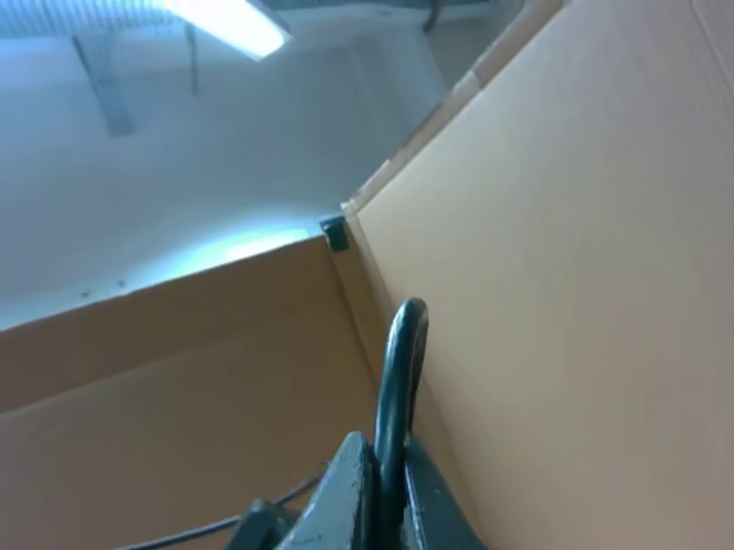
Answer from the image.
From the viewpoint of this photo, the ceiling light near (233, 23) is 6.7 feet away.
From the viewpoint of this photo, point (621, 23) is 1.6 feet away.
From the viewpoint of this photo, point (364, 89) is 9.6 feet away.
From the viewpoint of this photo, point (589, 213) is 1.9 feet away.
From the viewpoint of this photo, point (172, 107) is 8.3 feet away.
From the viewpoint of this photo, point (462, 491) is 3.3 feet away.
